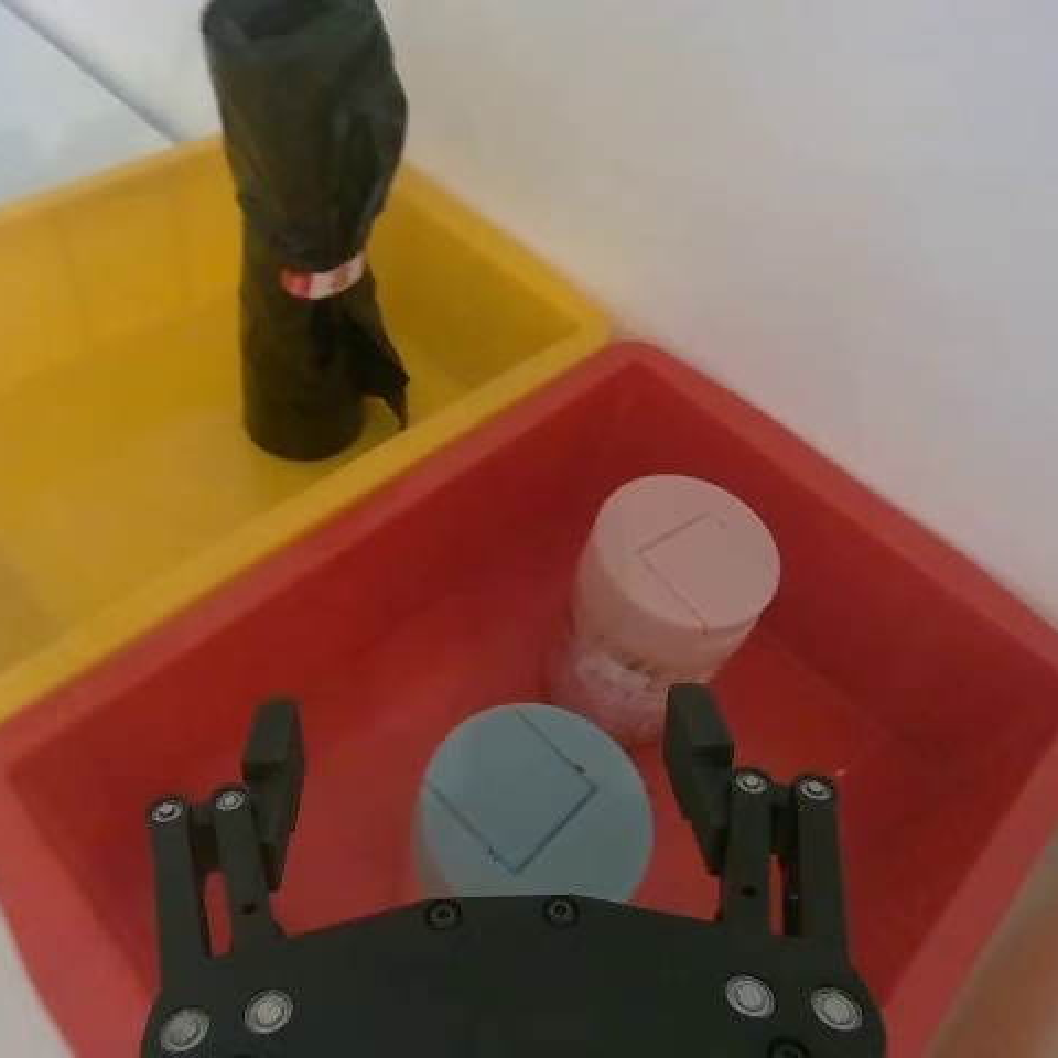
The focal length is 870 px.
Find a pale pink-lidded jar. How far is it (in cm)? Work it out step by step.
Pixel: (671, 574)
Edges: (579, 558), (735, 654)
Apparent size = sqrt((735 - 579)**2 + (654 - 558)**2) = 183 px
True size ~ 4.8 cm
Distance from the camera = focal length * true size / apparent size = 870 * 4.8 / 183 = 22.8 cm
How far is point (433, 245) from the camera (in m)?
0.328
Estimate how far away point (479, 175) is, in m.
0.322
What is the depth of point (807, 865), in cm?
13.6
